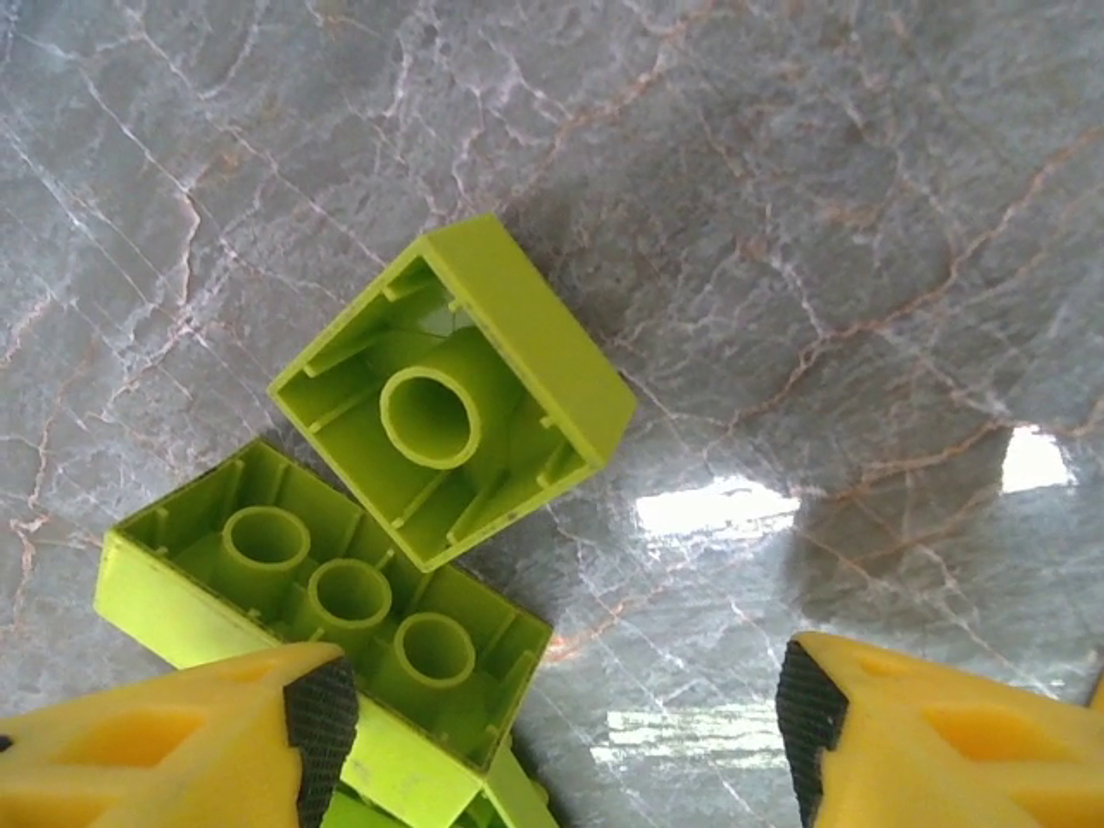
Determine the physical width of the lime green lego seen at (442, 449).

0.038 meters.

